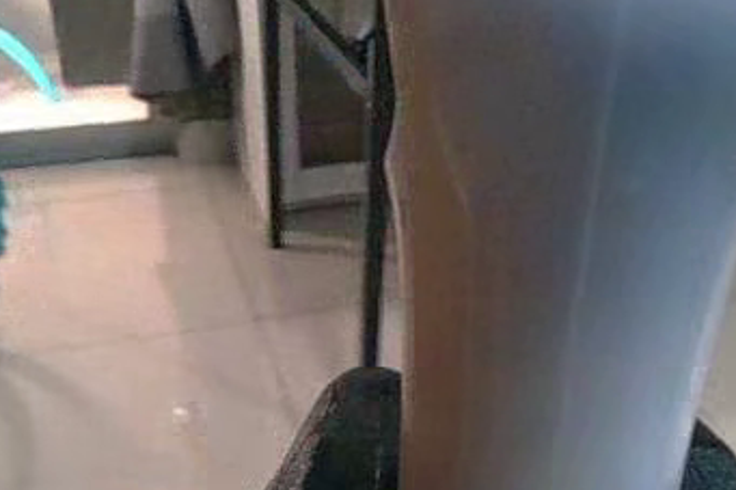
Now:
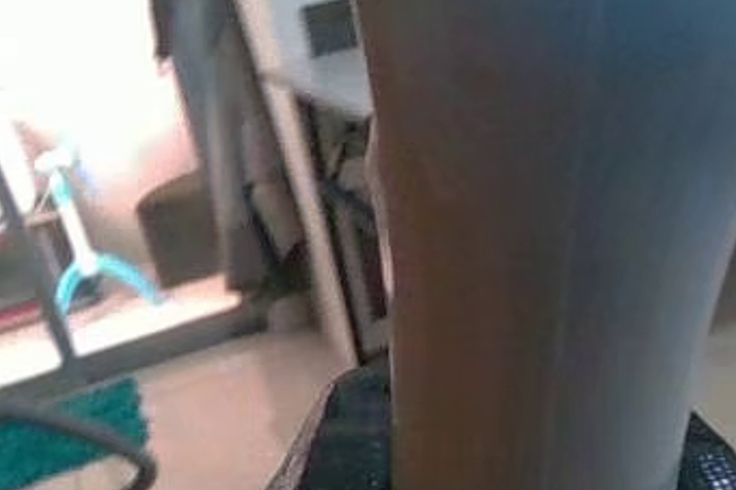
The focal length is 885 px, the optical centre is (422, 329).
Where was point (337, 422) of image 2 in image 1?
on the gripper
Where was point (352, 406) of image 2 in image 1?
on the gripper
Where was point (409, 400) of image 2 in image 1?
on the gripper
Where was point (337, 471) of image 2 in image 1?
on the gripper
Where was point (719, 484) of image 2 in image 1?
on the gripper
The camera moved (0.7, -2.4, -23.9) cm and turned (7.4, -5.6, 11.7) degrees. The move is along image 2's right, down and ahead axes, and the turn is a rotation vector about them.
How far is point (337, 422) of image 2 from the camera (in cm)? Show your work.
Match in image 1: it moves with the camera, so can't triangulate
Depth by eye: about 7.1 cm
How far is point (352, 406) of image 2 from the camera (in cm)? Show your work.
Match in image 1: it moves with the camera, so can't triangulate
Depth by eye: about 7.2 cm
